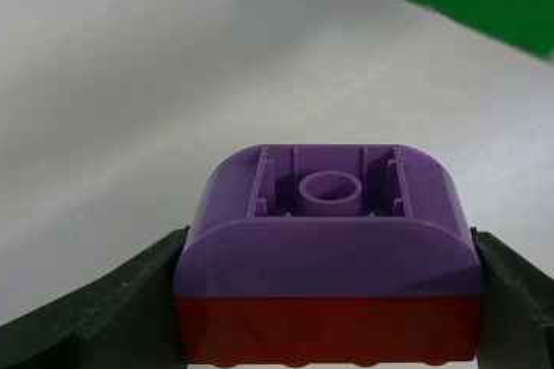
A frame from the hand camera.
Tip to tip, the red brick near 326,332 measures about 6.1 centimeters.
From the viewpoint of this photo, the purple brick near 328,233 is 11.6 centimeters away.
In this image, the depth of the red brick near 326,332 is roughly 12.5 centimeters.
